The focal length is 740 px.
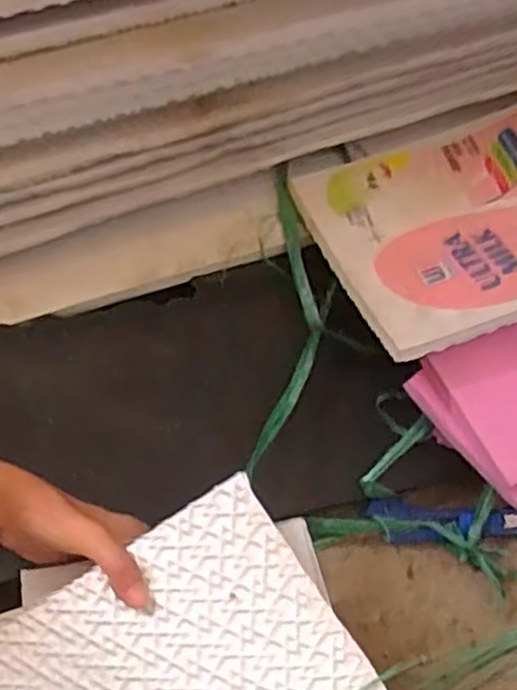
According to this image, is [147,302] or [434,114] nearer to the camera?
[147,302]

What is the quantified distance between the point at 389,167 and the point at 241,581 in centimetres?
36.2

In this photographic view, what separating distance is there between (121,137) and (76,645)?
35.4 cm

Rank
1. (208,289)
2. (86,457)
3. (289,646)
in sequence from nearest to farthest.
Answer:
(289,646)
(86,457)
(208,289)

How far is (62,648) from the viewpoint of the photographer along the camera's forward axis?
38.4cm

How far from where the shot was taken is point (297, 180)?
24.03 inches

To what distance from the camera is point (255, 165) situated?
0.606 m

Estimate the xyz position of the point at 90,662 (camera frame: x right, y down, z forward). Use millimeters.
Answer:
(-93, 173, 379)

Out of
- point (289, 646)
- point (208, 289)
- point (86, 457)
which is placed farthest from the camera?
point (208, 289)

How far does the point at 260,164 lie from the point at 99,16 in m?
0.146

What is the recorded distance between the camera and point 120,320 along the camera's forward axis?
0.569 metres

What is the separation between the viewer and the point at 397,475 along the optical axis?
0.542 metres

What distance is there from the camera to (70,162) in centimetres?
55.8

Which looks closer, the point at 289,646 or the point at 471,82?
the point at 289,646

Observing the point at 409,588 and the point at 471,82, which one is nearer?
the point at 409,588

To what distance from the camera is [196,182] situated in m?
0.598

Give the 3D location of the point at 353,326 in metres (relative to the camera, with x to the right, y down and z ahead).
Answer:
(0.069, -0.010, 0.567)

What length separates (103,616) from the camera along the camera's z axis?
0.390 metres

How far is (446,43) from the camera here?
603mm

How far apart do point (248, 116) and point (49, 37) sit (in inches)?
5.72

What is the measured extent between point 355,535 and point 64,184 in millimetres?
332

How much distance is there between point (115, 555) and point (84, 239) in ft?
0.900

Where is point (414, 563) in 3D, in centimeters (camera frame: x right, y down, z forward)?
(11.7, 16.5, 54.0)
